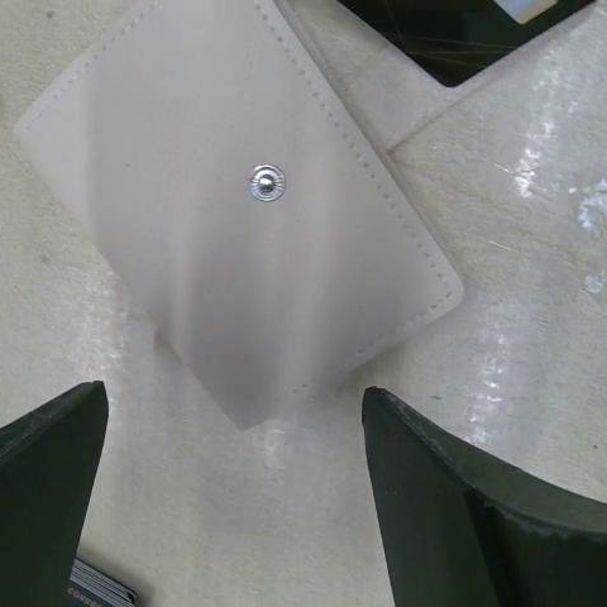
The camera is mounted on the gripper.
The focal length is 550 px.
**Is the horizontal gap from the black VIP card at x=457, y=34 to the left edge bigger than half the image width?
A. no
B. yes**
B

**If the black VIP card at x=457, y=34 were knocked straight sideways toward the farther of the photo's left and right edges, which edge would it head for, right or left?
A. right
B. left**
B

